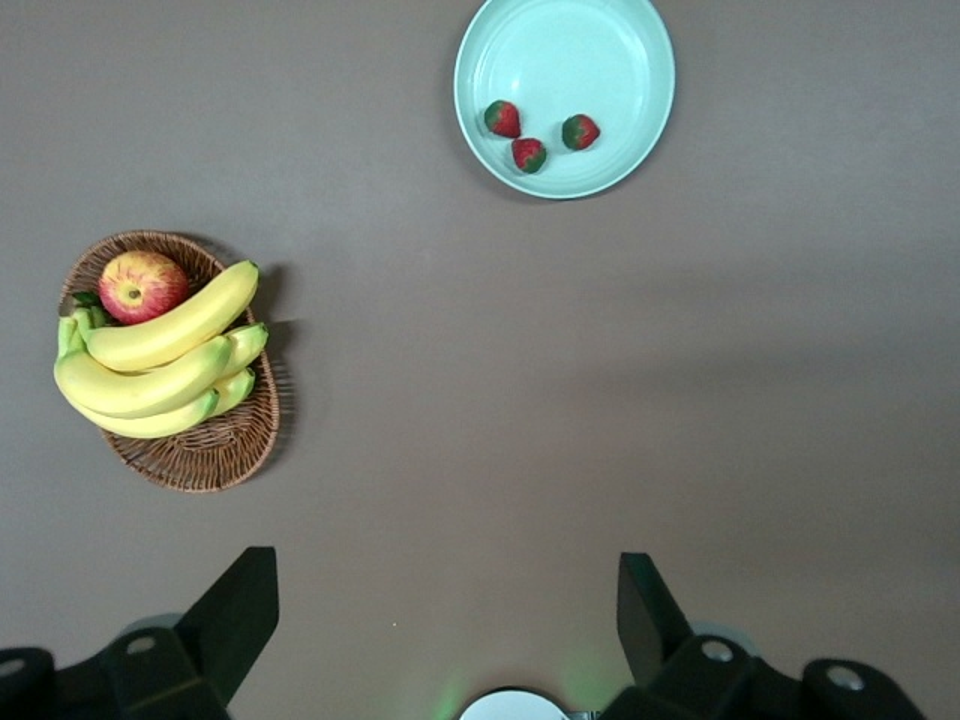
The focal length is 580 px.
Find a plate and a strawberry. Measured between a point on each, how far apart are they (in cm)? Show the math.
Plate: pixel (561, 59), depth ≈ 53.9 cm
Strawberry: pixel (501, 119), depth ≈ 52.8 cm
Offset across the image ≈ 8.3 cm
Depth offset = 53.9 − 52.8 = 1.1 cm
Total distance = √(offset across the image² + depth offset²) = √(8.3² + 1.1²) = 8.4 cm
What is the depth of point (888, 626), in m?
0.66
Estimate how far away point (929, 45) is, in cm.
52.7
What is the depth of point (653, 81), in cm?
53.0
